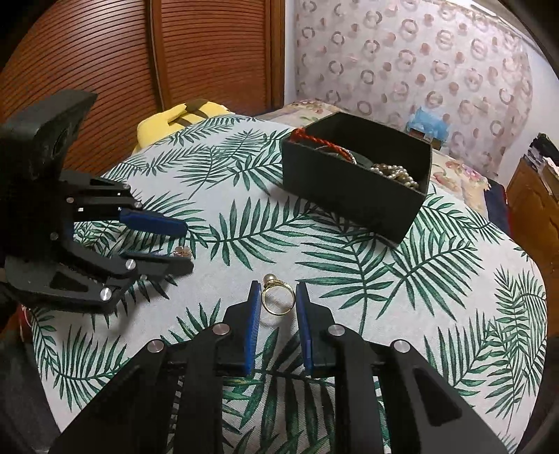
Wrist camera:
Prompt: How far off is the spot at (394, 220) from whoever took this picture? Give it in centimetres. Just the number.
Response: 15.4

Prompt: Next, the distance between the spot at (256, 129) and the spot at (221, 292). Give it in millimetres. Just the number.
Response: 285

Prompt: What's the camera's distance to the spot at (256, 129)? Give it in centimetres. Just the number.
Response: 32.8

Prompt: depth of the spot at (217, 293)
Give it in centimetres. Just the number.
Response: 14.4

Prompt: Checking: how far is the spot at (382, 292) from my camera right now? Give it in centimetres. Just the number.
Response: 14.0

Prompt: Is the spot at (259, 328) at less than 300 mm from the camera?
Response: yes

